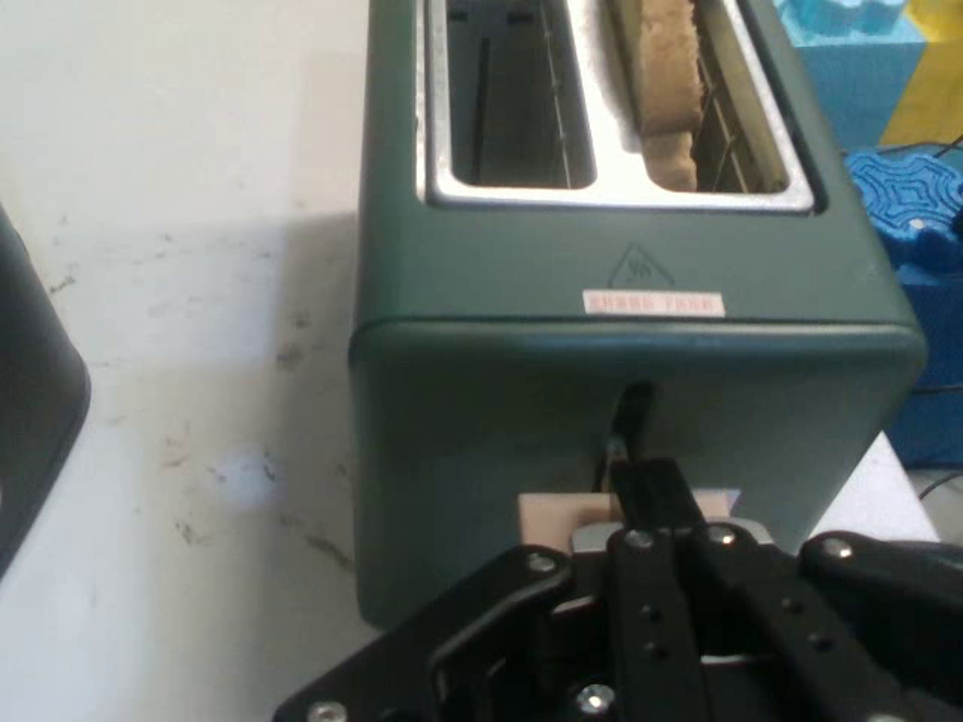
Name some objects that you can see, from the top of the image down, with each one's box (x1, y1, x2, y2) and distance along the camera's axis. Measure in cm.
1. blue foam block: [778, 0, 927, 149], 102.6 cm
2. green toaster: [349, 0, 925, 626], 19.0 cm
3. bread slice: [620, 0, 703, 135], 21.3 cm
4. blue foam block: [847, 153, 963, 466], 79.5 cm
5. black plastic object: [0, 208, 90, 576], 31.4 cm

